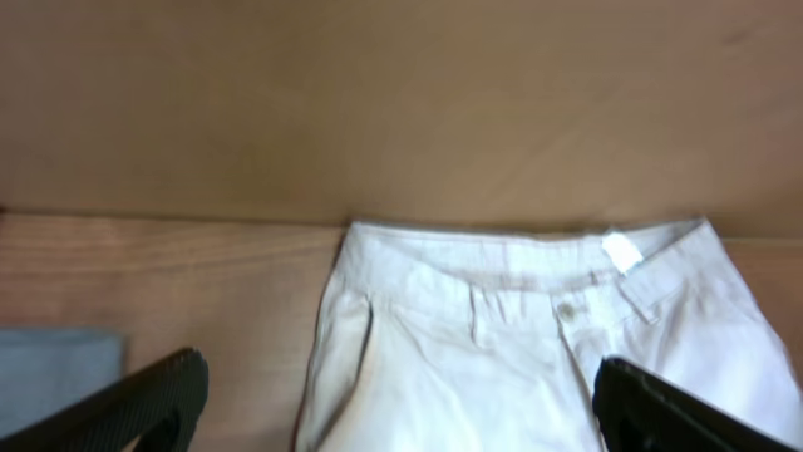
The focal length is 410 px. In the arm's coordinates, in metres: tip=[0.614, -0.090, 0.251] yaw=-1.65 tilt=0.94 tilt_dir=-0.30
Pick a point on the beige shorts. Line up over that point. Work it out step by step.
Beige shorts: pixel (472, 322)
Spot straight below the gripper: (310, 406)
Gap right in the picture: about 0.137 m
Gap up in the picture: about 0.073 m
Picture right, in the arm's axes = (cos(yaw), sin(yaw)) = (cos(-1.65), sin(-1.65)) = (-0.079, -0.997)
Picture up, in the arm's axes = (-sin(yaw), cos(yaw)) = (0.997, -0.079)
Move = gap right * picture right + gap up * picture up = 0.137 * (-0.079, -0.997) + 0.073 * (0.997, -0.079) = (0.062, -0.142) m
Goal = tip + move = (0.614, -0.090) + (0.062, -0.142) = (0.676, -0.232) m
Distance to move = sqrt(0.062^2 + (-0.142)^2) = 0.155 m
Lined up before the move (within 0.02 m)? 0.155 >= 0.02, so no
